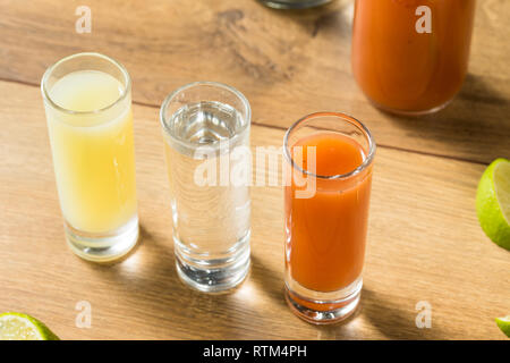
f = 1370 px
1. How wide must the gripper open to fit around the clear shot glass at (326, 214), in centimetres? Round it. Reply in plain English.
The true width of the clear shot glass at (326, 214) is 4 cm.
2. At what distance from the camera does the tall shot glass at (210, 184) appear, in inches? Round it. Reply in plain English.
The z-distance from the camera to the tall shot glass at (210, 184) is 25 in.
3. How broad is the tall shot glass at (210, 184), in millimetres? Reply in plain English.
The tall shot glass at (210, 184) has a width of 37 mm.
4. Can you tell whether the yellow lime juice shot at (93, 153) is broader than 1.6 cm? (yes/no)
yes
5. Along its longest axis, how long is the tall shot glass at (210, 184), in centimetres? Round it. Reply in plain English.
Along its longest axis, the tall shot glass at (210, 184) measures 10 cm.
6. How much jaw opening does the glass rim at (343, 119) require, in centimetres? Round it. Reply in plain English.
A grasp on the glass rim at (343, 119) requires a jaw opening of about 4 cm.
